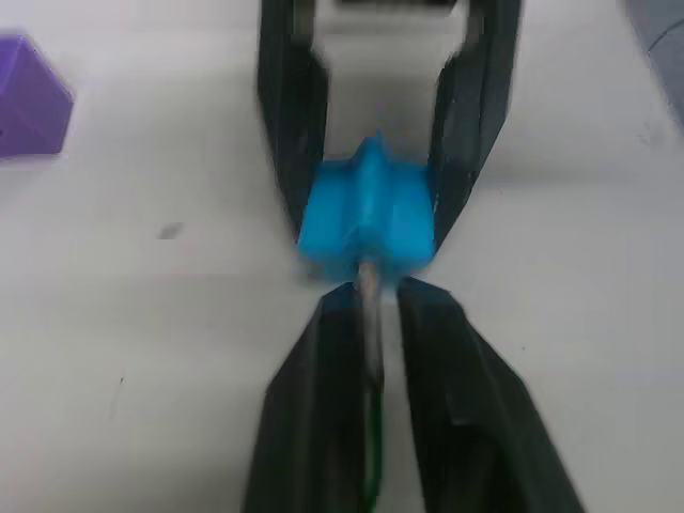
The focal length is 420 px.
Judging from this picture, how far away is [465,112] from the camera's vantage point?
0.333 ft

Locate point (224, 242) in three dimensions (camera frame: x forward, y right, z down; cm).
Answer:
(12.5, -3.5, -0.4)

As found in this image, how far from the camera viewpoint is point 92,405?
0.10 m

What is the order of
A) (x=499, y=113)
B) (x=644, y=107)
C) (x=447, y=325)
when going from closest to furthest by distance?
(x=447, y=325) → (x=499, y=113) → (x=644, y=107)

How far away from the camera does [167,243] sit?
127 millimetres

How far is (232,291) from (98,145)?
0.278 feet

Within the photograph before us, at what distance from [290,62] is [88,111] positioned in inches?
4.04

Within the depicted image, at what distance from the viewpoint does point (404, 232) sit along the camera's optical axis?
4.01 inches

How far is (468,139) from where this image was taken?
0.10 m

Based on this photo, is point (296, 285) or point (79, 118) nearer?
point (296, 285)

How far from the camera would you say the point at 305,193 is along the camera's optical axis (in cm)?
11.0

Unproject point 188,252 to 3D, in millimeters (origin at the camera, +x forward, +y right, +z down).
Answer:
(125, -46, -1)

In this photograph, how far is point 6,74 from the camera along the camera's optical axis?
13.1 centimetres

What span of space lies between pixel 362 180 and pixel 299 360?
5.0 cm

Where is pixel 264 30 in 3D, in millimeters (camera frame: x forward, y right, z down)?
(106, -20, -57)

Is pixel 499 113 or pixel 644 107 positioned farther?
pixel 644 107

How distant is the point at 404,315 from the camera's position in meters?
0.08

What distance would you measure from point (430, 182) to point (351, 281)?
3.3cm

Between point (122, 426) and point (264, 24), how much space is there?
107 mm

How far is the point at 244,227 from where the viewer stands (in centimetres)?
12.6

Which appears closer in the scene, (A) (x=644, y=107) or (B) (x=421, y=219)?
(B) (x=421, y=219)

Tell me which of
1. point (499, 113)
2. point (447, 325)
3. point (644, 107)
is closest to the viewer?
point (447, 325)

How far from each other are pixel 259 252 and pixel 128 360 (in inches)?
1.76
